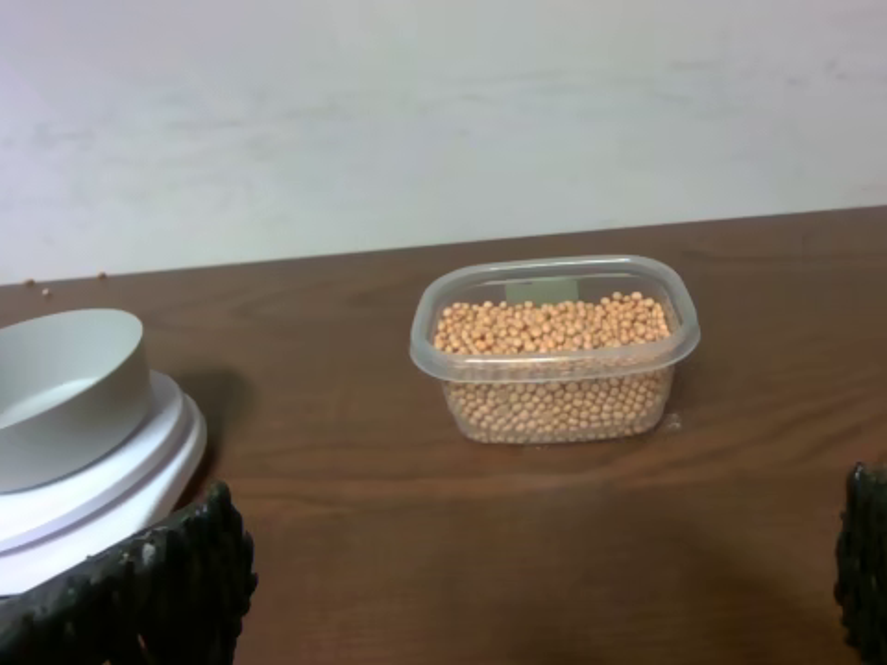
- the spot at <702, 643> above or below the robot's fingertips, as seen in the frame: below
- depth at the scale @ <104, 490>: 299 millimeters
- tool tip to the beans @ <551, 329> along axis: 251 millimeters
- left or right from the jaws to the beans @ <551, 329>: right
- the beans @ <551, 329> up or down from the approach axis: down
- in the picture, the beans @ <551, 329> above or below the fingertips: above
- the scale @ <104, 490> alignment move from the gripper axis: 215 millimeters to the left, 127 millimeters down
